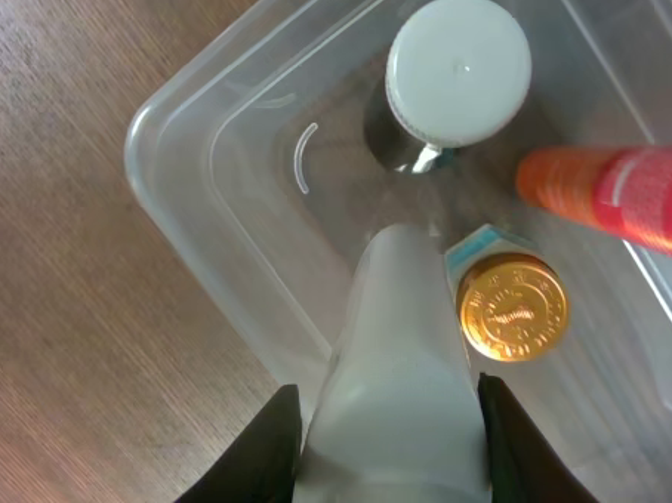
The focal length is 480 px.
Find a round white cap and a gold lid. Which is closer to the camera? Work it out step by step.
Round white cap: pixel (459, 65), depth ≈ 9.8 cm
Gold lid: pixel (511, 309), depth ≈ 17.0 cm
Comparison: 9.8 < 17.0
Closer: round white cap
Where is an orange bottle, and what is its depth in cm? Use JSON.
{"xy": [637, 193], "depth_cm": 11.8}
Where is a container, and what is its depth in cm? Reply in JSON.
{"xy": [141, 125], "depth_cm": 21.9}
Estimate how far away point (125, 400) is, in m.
0.249
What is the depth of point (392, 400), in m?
0.077
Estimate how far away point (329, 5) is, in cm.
20.5
